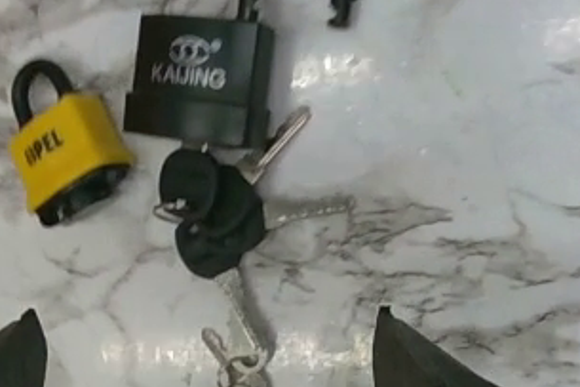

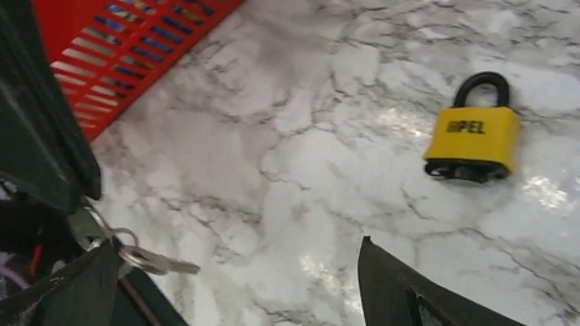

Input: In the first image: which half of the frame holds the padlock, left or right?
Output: left
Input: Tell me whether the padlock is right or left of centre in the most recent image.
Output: right
